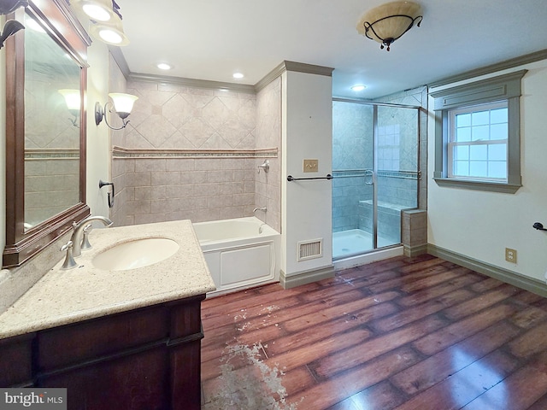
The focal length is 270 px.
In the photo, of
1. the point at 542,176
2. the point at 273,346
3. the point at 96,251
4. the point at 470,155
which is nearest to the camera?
the point at 96,251

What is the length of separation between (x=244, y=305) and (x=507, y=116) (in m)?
3.38

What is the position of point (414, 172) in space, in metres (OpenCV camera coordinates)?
(2.02, -0.47, 3.82)

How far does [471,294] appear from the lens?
2.64 metres

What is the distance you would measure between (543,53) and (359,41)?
5.81ft

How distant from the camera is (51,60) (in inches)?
46.5

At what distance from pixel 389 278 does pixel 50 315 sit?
3.04 m

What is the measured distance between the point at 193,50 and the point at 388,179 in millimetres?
3181

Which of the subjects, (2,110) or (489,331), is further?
(489,331)

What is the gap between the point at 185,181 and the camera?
132 inches

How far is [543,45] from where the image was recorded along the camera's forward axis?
7.80 ft

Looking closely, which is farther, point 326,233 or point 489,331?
point 326,233

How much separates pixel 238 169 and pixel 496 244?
3.16 metres

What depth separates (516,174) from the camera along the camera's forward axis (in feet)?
9.04

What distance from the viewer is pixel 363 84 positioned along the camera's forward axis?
140 inches

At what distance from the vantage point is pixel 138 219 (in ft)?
10.4

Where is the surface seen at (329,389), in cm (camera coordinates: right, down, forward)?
(33, 108, 156)

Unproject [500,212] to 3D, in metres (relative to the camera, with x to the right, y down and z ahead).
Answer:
(2.48, 0.08, 2.92)

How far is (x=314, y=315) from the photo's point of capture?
7.65 ft

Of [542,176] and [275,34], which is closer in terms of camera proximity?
[275,34]

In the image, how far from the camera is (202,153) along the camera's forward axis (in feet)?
11.1

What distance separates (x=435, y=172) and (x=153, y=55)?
3.57 m

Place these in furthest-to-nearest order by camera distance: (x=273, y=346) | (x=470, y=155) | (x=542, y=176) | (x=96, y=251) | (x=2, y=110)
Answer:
(x=470, y=155) → (x=542, y=176) → (x=273, y=346) → (x=96, y=251) → (x=2, y=110)
